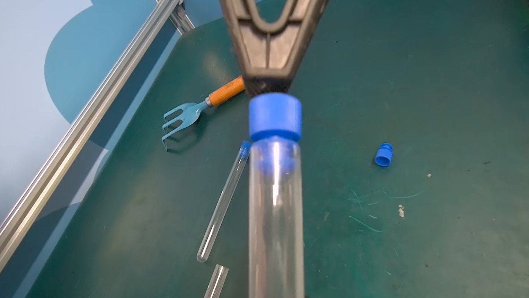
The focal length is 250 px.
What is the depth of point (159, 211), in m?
0.375
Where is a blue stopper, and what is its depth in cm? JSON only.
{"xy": [268, 106], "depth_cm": 7.3}
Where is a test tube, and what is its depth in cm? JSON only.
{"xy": [225, 196], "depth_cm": 33.3}
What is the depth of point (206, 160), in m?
0.387
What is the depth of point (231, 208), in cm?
32.0
